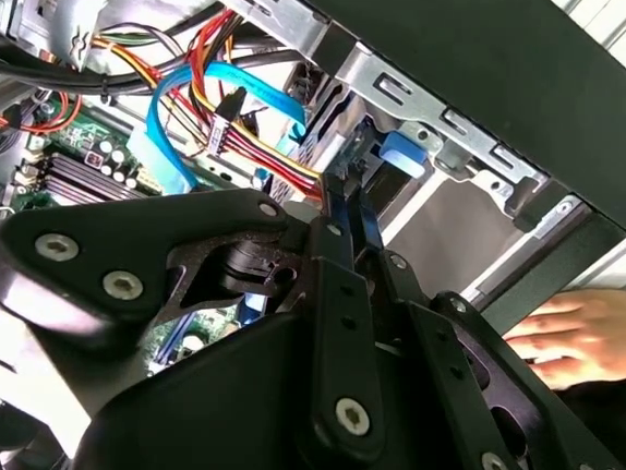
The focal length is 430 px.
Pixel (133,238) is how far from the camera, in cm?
Close to 8.0 cm.

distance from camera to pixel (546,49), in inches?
Depth: 4.8 in.

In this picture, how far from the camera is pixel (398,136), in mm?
Estimated at 152 mm.

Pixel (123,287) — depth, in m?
Around 0.069 m.

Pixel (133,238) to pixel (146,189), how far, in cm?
It's about 25.4 cm.

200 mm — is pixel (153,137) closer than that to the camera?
yes

